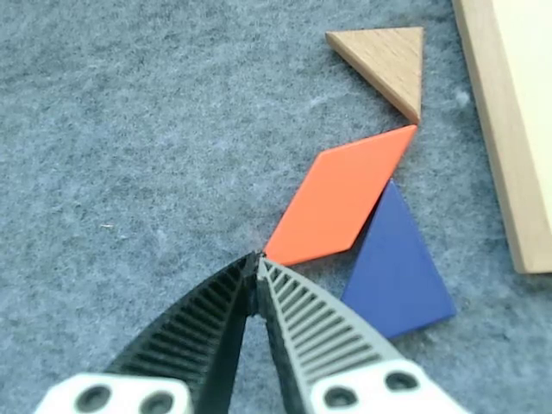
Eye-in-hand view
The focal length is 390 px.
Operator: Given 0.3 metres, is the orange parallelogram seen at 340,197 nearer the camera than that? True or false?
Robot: true
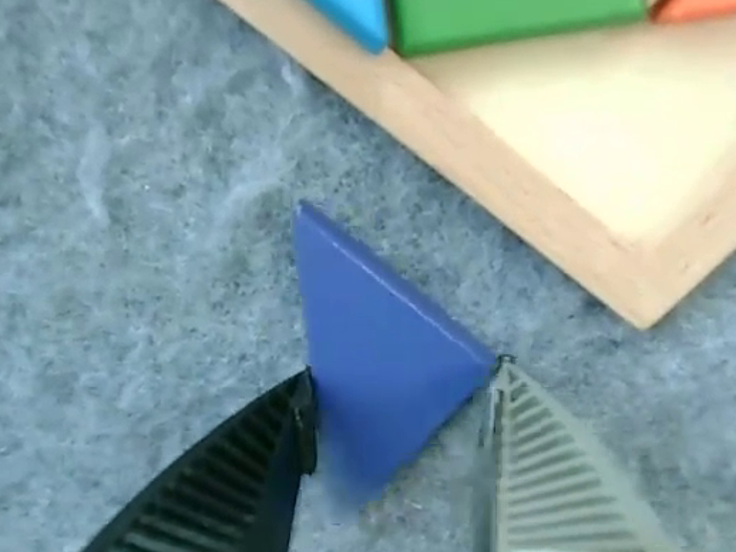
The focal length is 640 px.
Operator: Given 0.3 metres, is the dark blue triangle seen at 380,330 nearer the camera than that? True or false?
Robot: true
